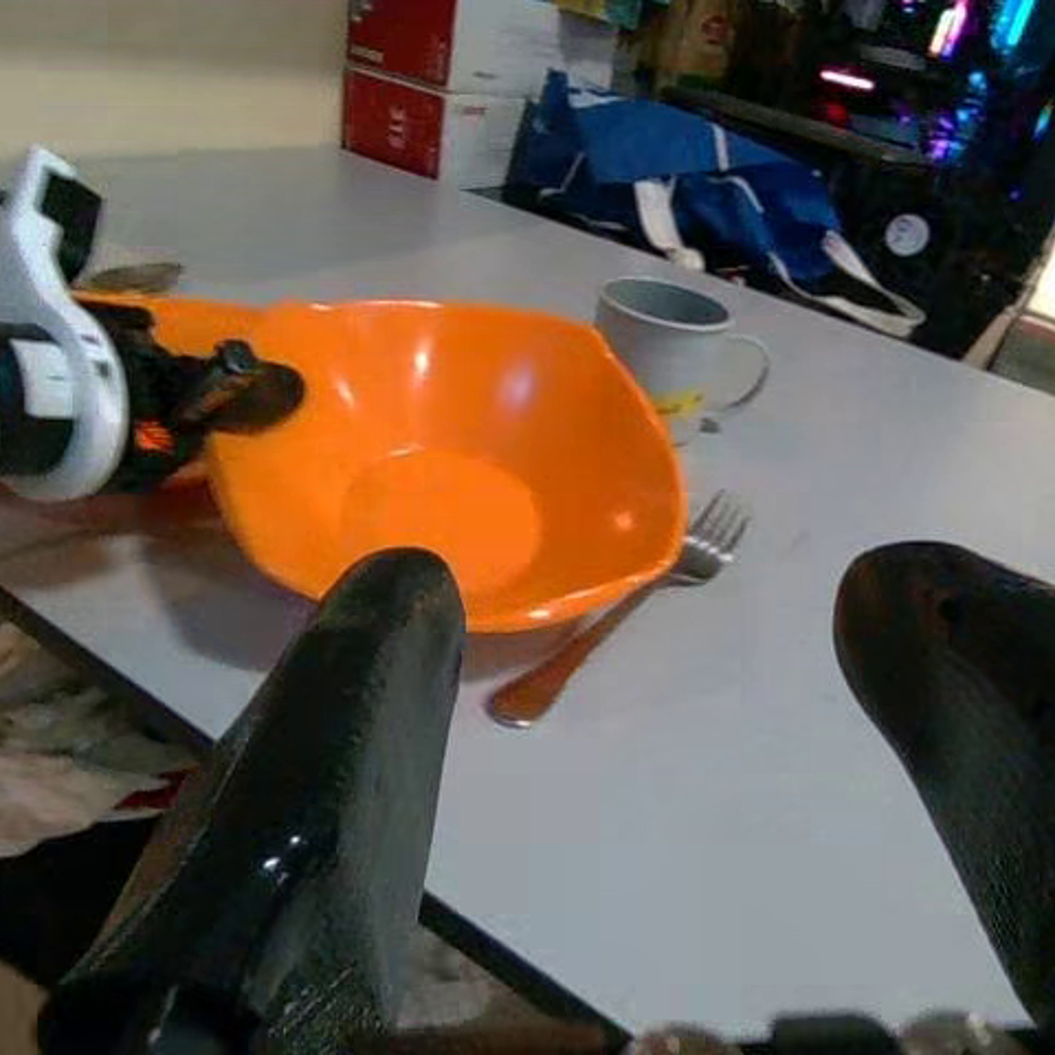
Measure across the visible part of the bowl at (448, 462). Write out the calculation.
Physical size ≈ 17.1 cm
Endpoints: (267, 432), (681, 501)
Size in pixels = √((681 − 267)² + (501 − 432)²) = 420 px
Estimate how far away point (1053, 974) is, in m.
0.070
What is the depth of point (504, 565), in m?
0.382
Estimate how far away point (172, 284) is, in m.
0.579
